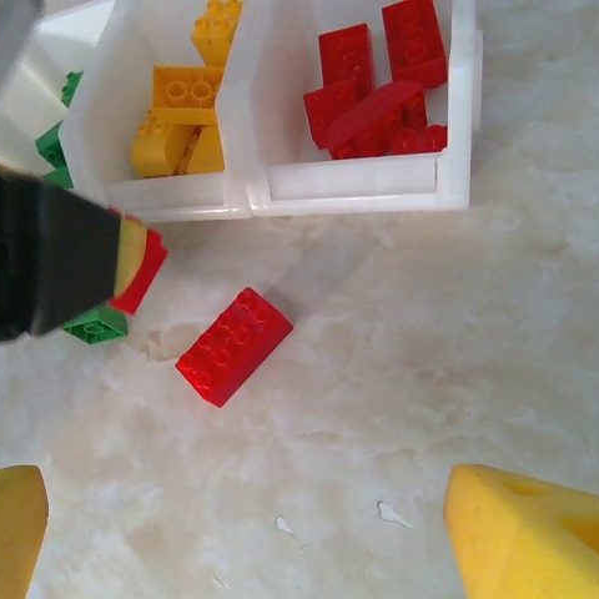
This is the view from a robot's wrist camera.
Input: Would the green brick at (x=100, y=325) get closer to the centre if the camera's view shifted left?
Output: yes
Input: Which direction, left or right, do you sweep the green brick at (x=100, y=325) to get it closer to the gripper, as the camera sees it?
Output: right
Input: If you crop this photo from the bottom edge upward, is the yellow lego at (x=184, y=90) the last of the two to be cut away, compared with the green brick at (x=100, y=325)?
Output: yes
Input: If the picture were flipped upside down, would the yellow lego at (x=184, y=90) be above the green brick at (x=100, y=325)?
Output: no
